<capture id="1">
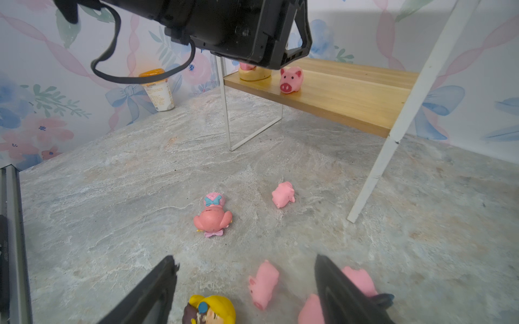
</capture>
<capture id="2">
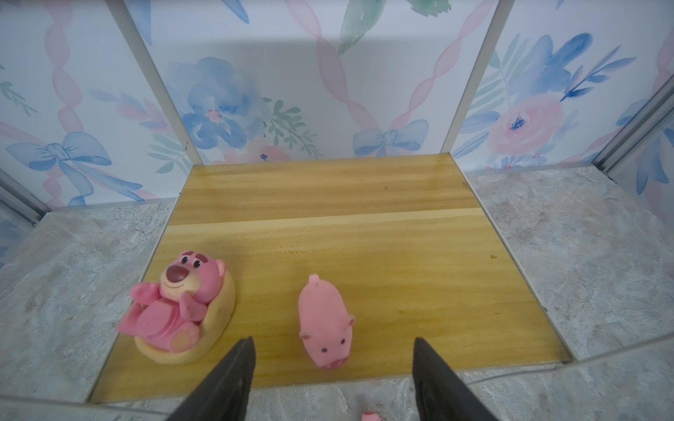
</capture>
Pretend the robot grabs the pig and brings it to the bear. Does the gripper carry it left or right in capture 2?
left
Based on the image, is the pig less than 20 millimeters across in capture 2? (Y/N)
N
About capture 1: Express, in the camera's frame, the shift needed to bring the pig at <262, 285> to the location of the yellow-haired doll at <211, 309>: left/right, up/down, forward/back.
left by 55 millimeters, down by 14 millimeters and back by 17 millimeters
